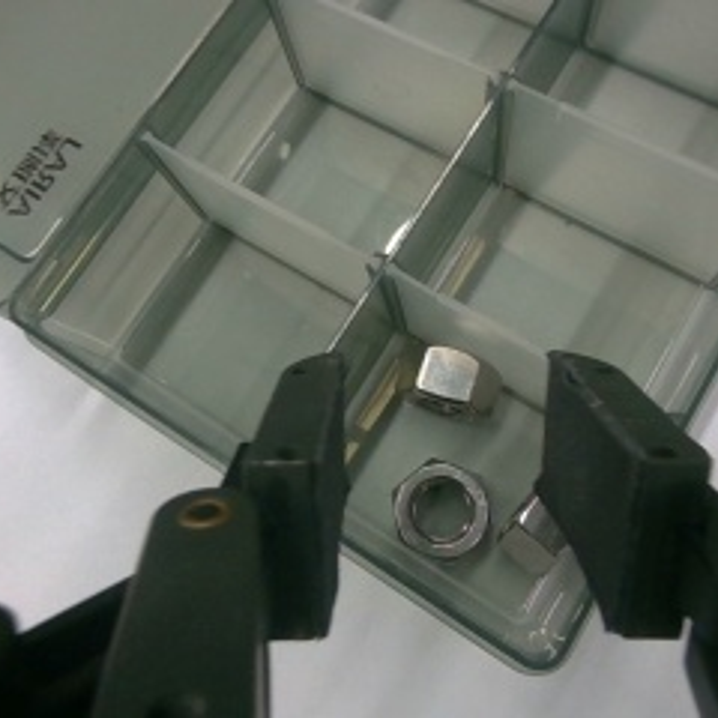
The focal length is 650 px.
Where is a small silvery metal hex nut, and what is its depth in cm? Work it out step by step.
Pixel: (534, 542)
Endpoints: (513, 518), (556, 555)
Span in pixels = √((556 - 513)² + (555 - 518)²) = 57 px
True span ≈ 1.2 cm
Depth = focal length · true span / span in pixels = 650 · 1.2 / 57 = 13.7 cm
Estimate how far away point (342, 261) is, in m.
0.14
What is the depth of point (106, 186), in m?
0.14
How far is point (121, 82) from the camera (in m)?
0.20
